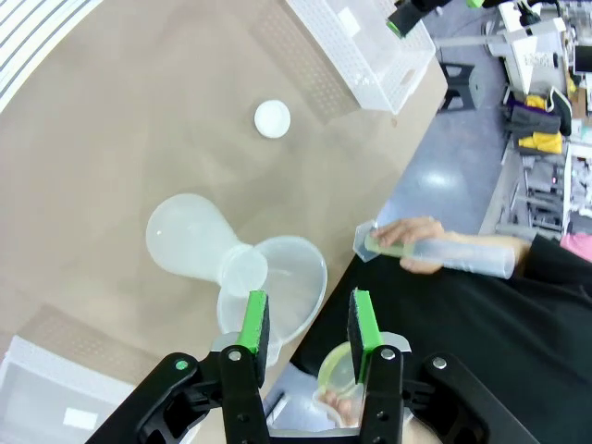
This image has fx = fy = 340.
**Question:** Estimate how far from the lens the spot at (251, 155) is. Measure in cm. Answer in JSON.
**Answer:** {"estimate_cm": 45.8}

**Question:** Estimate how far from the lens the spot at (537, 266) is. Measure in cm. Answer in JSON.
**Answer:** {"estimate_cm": 49.5}

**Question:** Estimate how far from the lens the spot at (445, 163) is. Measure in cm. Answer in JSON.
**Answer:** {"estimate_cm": 258.6}

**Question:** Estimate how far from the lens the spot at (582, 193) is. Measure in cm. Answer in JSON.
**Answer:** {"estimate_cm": 366.2}

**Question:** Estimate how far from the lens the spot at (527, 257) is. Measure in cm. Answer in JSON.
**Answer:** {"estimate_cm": 51.6}

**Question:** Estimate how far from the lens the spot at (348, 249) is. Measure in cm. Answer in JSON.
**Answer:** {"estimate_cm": 62.5}

